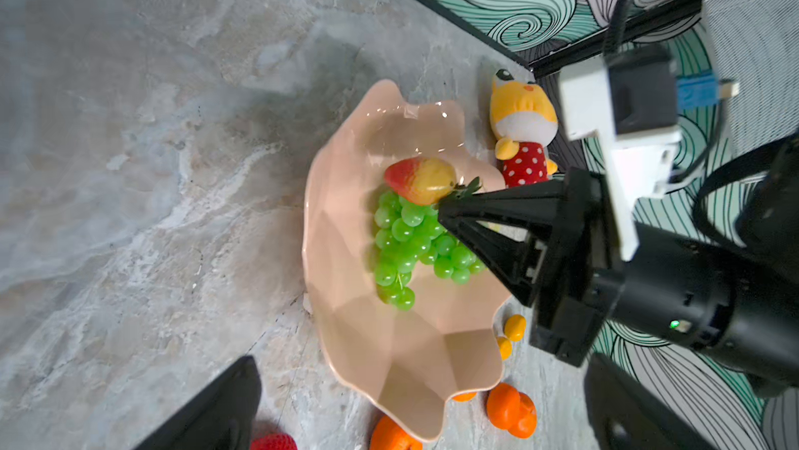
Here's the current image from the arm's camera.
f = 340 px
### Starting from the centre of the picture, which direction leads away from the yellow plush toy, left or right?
Left

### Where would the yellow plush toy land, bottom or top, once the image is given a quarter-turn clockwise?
Bottom

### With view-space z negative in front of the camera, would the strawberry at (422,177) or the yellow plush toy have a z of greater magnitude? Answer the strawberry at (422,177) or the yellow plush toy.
The yellow plush toy

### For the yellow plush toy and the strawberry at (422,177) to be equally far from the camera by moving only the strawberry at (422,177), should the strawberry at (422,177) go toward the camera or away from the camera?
Away from the camera

